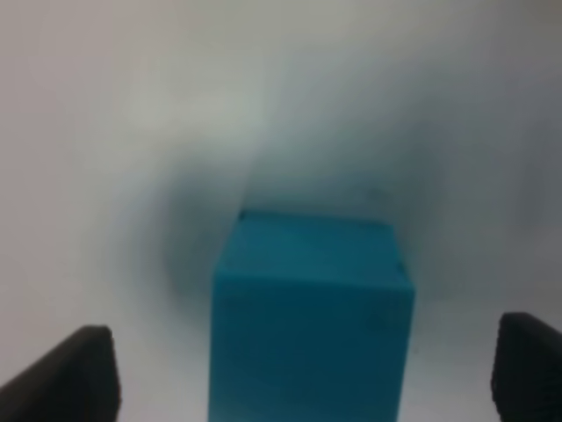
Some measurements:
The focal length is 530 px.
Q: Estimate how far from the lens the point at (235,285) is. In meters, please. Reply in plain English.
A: From where the picture was taken, the point at (235,285) is about 0.107 m away.
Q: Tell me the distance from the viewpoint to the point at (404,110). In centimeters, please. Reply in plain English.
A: Relative to the camera, the point at (404,110) sits at a depth of 13.5 cm.
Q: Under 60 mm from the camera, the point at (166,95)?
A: No.
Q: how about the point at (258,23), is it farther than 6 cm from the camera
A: Yes.
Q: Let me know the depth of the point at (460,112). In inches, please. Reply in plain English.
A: The z-distance from the camera to the point at (460,112) is 5.3 in.
